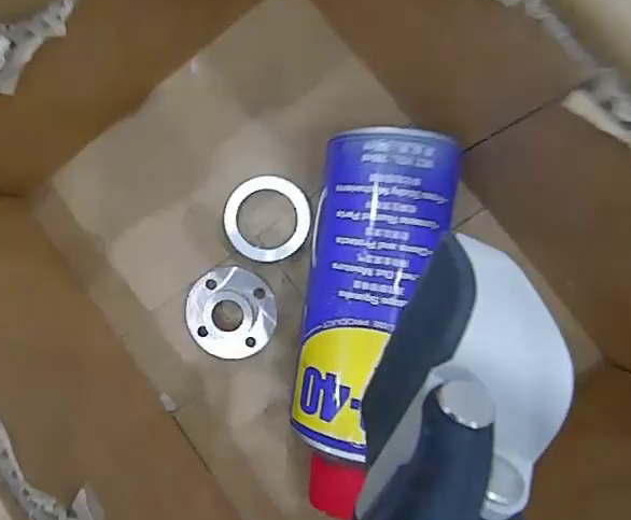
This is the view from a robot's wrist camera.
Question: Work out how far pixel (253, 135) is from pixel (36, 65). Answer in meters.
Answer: 0.14 m

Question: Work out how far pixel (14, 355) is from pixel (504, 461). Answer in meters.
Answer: 0.20 m

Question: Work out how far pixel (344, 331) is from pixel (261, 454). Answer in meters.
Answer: 0.12 m

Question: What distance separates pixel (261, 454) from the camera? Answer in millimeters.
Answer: 331 mm

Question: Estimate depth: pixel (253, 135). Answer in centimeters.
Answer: 31 cm

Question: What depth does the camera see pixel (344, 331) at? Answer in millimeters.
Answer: 265 mm

